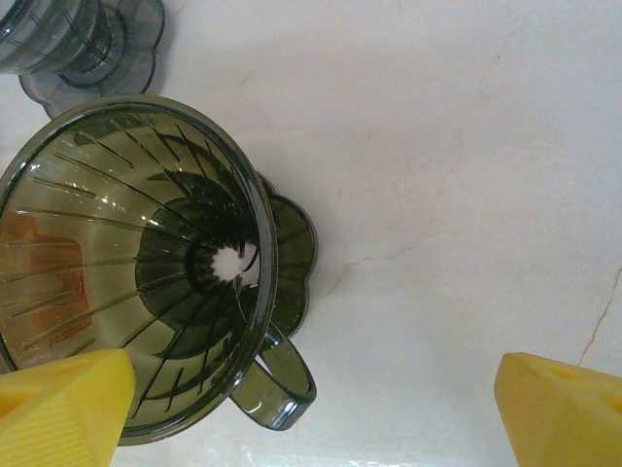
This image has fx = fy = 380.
Q: I'd like the distance from the camera to pixel (x=429, y=419).
A: The range from the camera to pixel (x=429, y=419) is 168 millimeters.
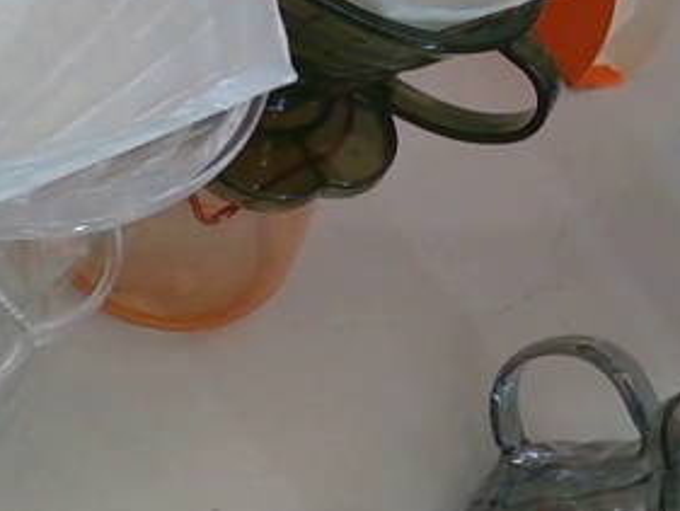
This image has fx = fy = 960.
Q: I'd like the distance from the camera to pixel (x=417, y=478).
A: The range from the camera to pixel (x=417, y=478) is 354 millimeters.
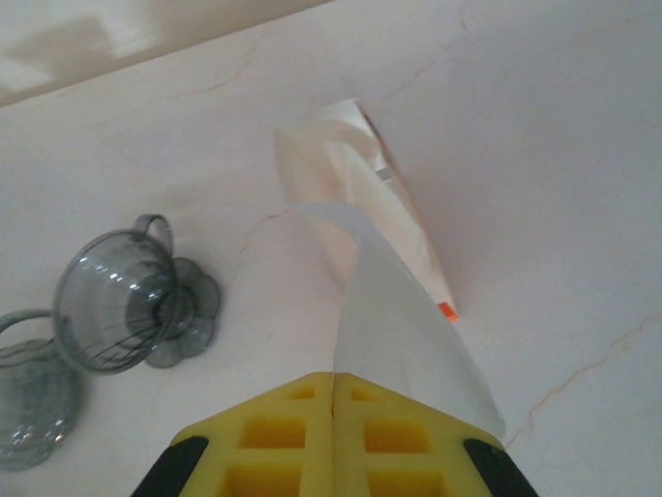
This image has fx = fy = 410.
Q: I'd like the distance from the camera to pixel (x=58, y=384).
A: The range from the camera to pixel (x=58, y=384) is 338 millimeters.
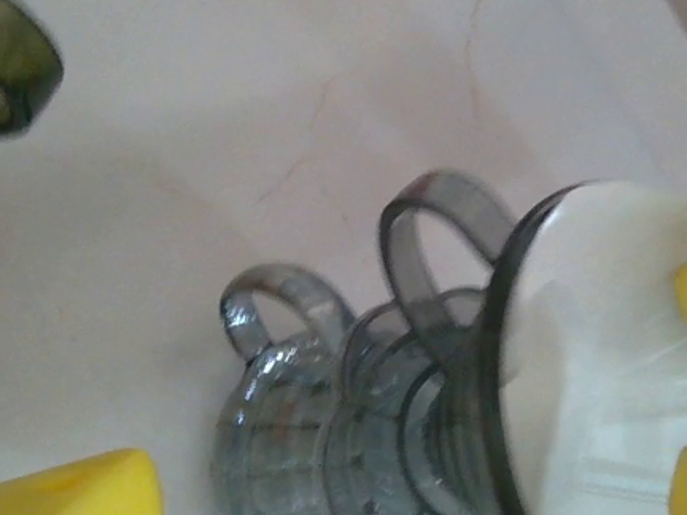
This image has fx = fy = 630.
Q: I'd like the distance from the camera to the grey mug at (x=264, y=479).
A: The range from the camera to the grey mug at (x=264, y=479) is 210 millimeters.
